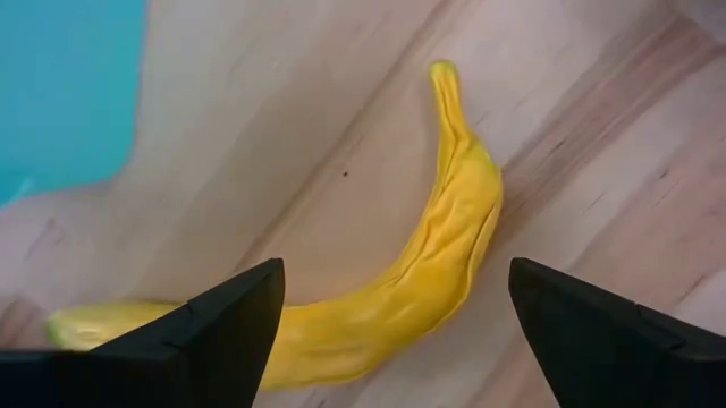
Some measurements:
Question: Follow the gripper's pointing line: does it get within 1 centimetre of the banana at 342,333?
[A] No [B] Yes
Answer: [A] No

